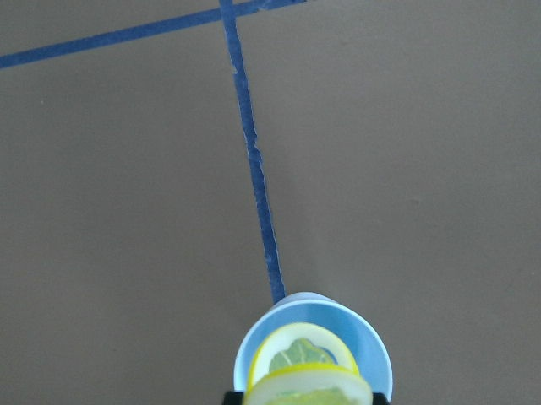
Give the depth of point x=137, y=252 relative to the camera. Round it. 28 cm
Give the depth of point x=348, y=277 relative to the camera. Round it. 27 cm
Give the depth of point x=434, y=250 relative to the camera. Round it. 27 cm
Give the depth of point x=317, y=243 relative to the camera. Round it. 28 cm
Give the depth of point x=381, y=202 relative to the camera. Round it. 28 cm
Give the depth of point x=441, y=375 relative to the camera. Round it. 27 cm
